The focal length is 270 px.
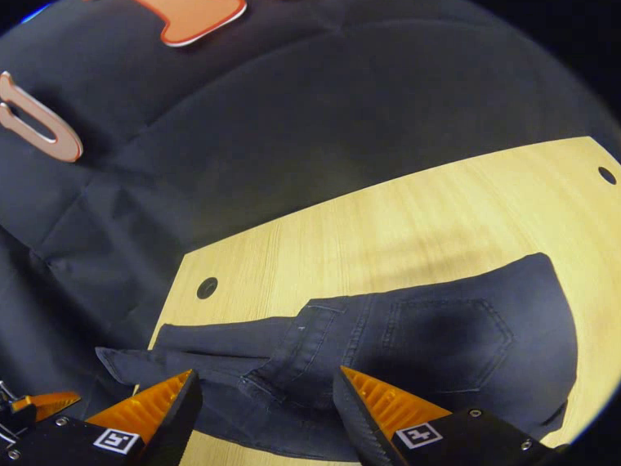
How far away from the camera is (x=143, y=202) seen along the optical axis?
0.443 meters

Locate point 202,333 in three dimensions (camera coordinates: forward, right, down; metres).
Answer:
(0.292, -0.137, 0.147)

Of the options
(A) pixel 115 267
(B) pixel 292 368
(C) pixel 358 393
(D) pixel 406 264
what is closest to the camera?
(C) pixel 358 393

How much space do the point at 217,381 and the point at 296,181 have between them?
0.365m

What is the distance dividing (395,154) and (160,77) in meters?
0.378

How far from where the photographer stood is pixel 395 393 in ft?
0.334

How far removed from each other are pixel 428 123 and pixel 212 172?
0.371 m

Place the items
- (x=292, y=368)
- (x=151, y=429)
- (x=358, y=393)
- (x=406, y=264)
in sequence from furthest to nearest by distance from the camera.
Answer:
1. (x=406, y=264)
2. (x=292, y=368)
3. (x=358, y=393)
4. (x=151, y=429)

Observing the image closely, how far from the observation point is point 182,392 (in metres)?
0.094

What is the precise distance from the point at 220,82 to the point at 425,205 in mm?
322

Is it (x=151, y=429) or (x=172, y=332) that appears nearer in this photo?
(x=151, y=429)

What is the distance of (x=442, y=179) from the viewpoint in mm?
349

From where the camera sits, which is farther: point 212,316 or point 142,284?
point 142,284

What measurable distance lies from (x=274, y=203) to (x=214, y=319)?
0.265m

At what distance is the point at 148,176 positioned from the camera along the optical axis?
1.303 ft

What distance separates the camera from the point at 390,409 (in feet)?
0.289

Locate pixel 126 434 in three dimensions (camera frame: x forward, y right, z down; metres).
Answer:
(0.046, -0.059, 0.078)

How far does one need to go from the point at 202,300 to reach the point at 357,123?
380mm

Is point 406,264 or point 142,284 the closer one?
point 406,264

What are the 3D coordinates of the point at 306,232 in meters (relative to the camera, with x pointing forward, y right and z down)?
(0.370, -0.006, -0.001)

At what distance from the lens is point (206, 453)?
0.180 m

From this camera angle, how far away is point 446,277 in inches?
9.02

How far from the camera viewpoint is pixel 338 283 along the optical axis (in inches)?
10.87
